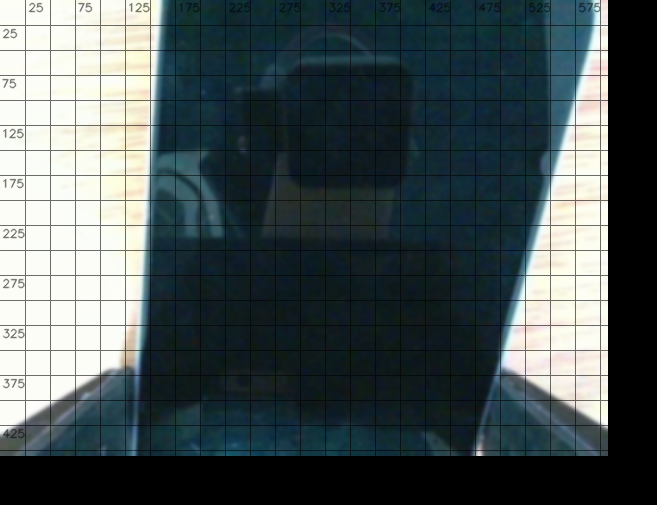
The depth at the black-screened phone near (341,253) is 8.5 cm.
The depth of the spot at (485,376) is 9.0 cm.
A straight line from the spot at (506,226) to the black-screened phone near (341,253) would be 3.2 cm long.
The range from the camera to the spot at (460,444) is 9.4 cm.
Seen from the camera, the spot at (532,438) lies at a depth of 7.1 cm.
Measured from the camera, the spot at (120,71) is 8.2 cm away.
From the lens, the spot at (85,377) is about 9.5 cm away.
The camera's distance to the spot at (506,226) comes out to 8.5 cm.
